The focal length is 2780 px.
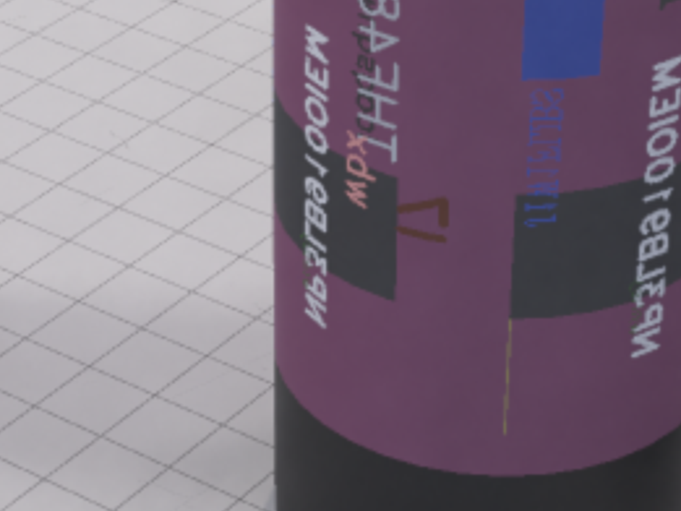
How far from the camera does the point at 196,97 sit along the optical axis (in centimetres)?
72.4

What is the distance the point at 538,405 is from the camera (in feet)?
1.687

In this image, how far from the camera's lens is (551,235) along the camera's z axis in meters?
0.494

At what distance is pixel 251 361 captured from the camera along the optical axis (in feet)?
2.044

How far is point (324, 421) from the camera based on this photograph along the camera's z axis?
0.535 m

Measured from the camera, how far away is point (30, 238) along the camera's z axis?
26.19 inches

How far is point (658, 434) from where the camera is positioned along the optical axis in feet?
1.745
